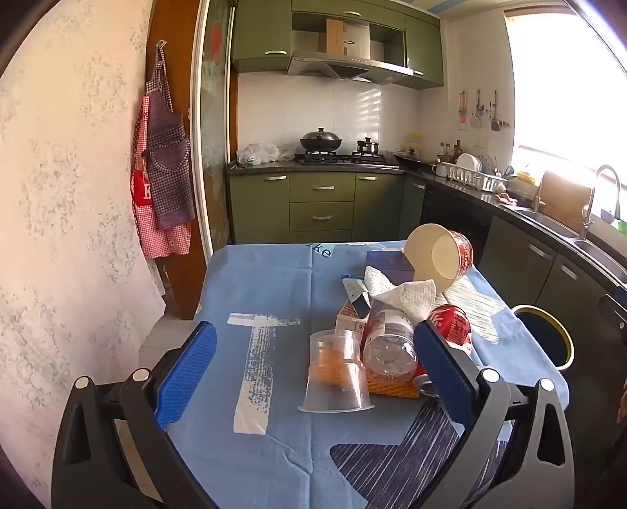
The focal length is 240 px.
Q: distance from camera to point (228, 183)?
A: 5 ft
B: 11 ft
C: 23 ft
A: A: 5 ft
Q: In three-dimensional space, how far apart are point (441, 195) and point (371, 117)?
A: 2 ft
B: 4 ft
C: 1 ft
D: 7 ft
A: B: 4 ft
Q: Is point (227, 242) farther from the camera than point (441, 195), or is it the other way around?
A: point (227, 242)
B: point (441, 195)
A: A: point (227, 242)
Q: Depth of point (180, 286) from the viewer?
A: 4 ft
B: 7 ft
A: A: 4 ft
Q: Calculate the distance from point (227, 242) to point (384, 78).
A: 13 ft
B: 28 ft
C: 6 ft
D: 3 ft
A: C: 6 ft
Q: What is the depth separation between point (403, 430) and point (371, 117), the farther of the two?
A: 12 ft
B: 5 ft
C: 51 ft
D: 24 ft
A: B: 5 ft
